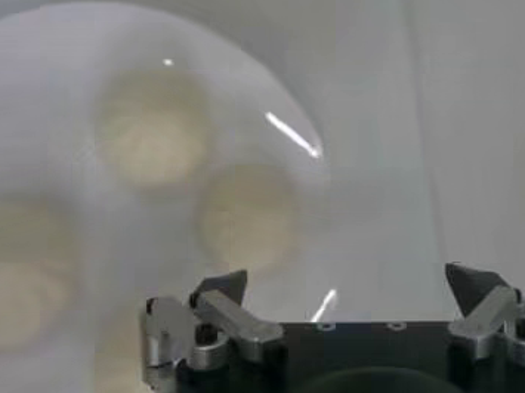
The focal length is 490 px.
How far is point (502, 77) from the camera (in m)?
0.477
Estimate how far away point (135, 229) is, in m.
0.333
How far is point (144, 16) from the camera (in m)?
0.345
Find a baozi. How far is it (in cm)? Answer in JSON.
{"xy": [247, 213], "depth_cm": 38.3}
